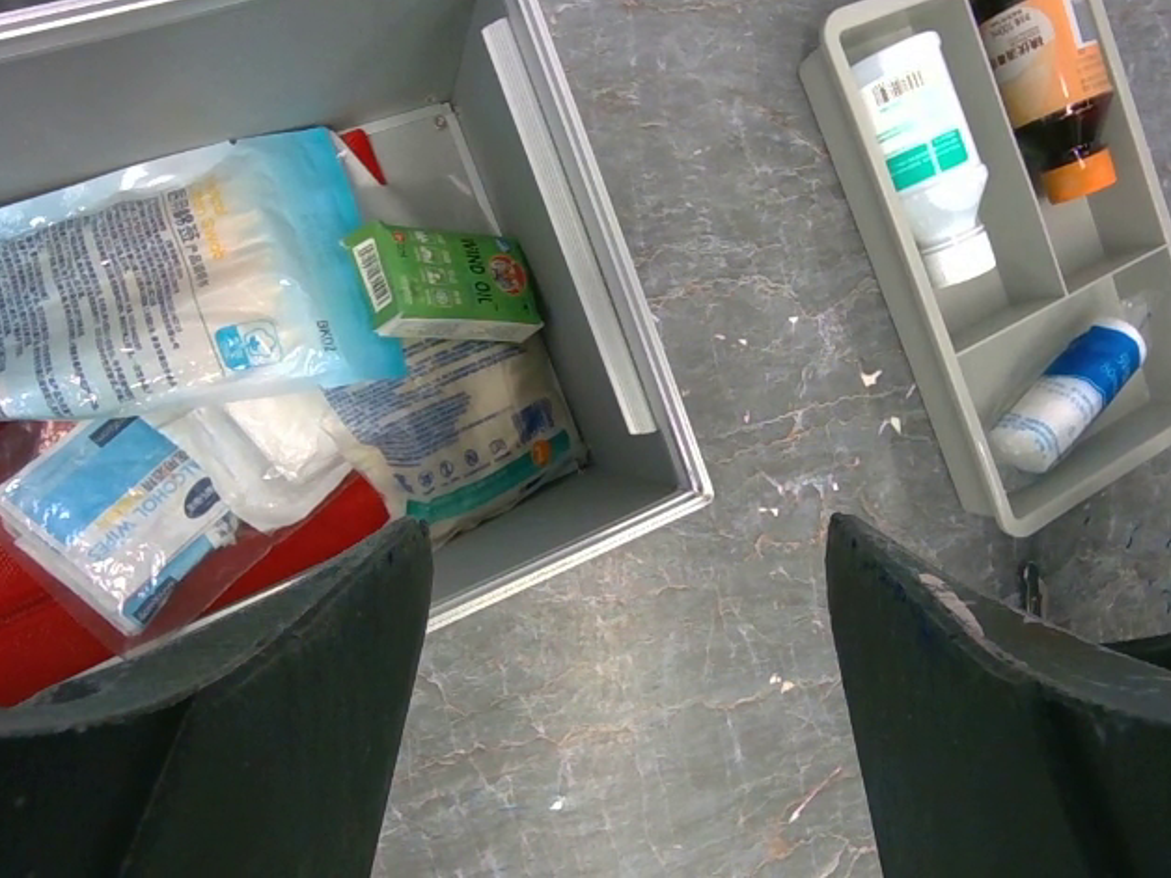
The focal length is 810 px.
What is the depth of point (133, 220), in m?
0.245
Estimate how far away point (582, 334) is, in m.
0.256
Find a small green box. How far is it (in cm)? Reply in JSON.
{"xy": [444, 280], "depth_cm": 26.0}
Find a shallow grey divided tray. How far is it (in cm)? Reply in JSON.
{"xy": [1086, 252], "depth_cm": 40.1}
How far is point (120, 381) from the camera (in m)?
0.227
